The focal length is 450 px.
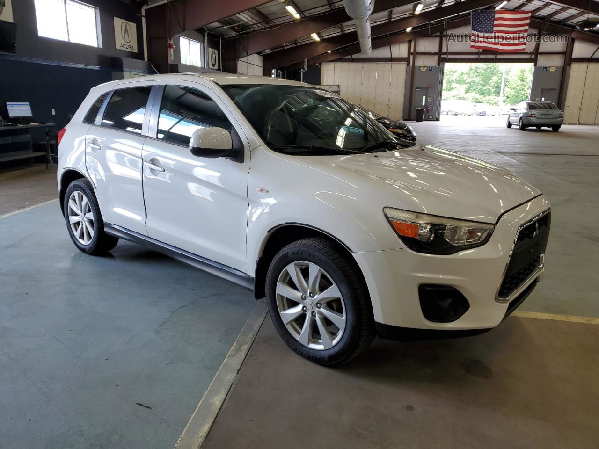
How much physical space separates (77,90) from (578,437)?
13678mm

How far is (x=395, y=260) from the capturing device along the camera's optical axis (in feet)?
6.77

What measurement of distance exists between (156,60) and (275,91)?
12493 mm

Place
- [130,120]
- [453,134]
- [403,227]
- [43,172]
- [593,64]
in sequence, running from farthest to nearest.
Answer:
[593,64], [453,134], [43,172], [130,120], [403,227]

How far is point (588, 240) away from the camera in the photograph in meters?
4.76

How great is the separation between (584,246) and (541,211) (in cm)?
259

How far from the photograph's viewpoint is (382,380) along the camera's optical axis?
2.38m

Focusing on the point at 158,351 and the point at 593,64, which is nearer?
the point at 158,351

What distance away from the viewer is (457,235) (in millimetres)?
2107

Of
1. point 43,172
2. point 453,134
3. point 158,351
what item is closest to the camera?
point 158,351

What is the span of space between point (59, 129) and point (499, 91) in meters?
52.6

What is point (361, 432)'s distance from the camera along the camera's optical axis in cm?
200

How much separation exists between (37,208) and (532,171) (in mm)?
9092

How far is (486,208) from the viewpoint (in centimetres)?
222

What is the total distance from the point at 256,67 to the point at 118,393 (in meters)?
24.5

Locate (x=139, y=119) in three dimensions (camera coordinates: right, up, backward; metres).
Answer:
(-1.20, 0.79, -3.36)

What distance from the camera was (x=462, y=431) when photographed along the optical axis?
202cm

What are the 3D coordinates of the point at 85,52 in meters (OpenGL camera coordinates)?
(-5.59, 4.51, -11.70)

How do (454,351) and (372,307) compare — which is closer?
(372,307)

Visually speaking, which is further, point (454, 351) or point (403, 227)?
point (454, 351)

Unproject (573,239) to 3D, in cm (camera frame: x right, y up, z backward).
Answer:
(292, -16, -477)

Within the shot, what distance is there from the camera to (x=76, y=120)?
400 centimetres

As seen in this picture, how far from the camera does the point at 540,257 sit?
2.66 metres
